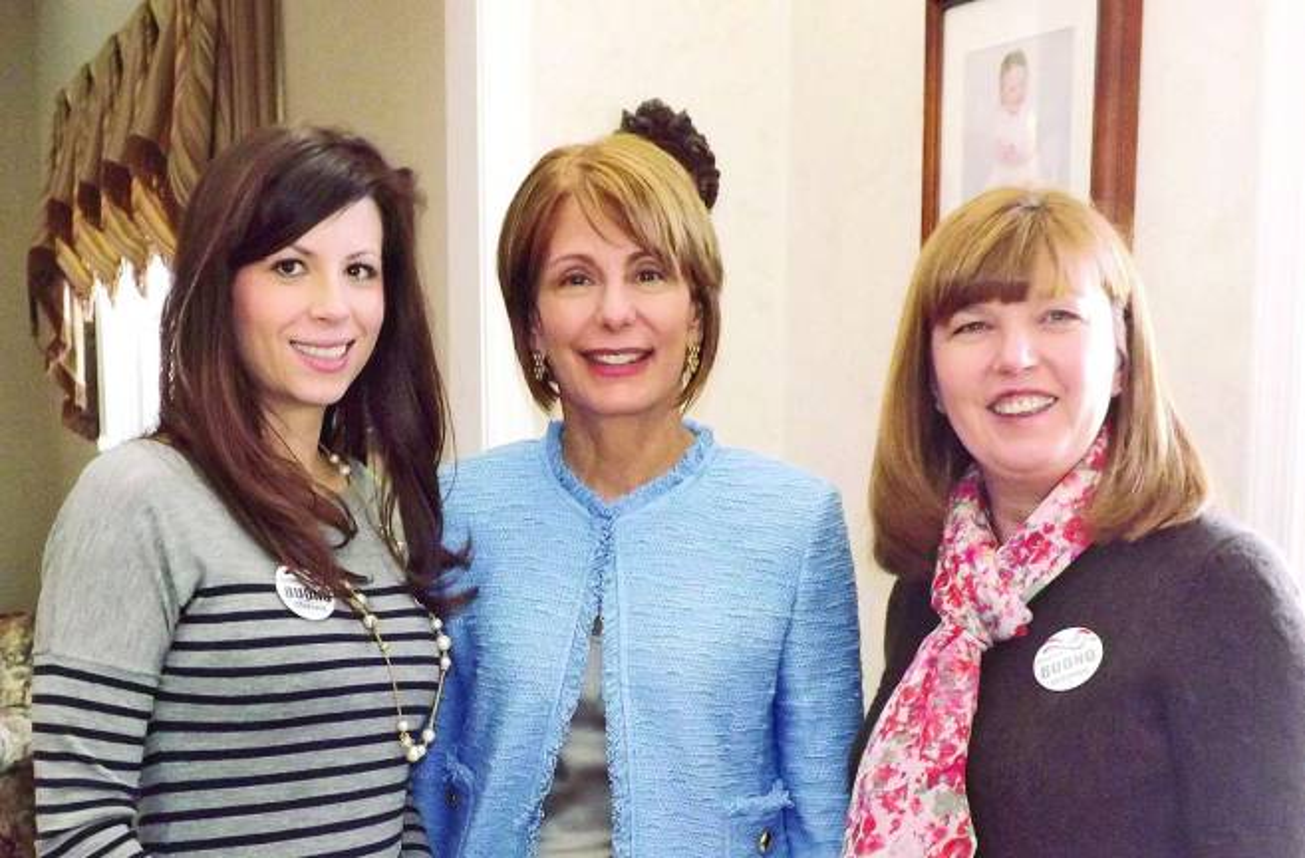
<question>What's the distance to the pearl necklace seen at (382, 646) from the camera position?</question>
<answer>Roughly 1.46 m</answer>
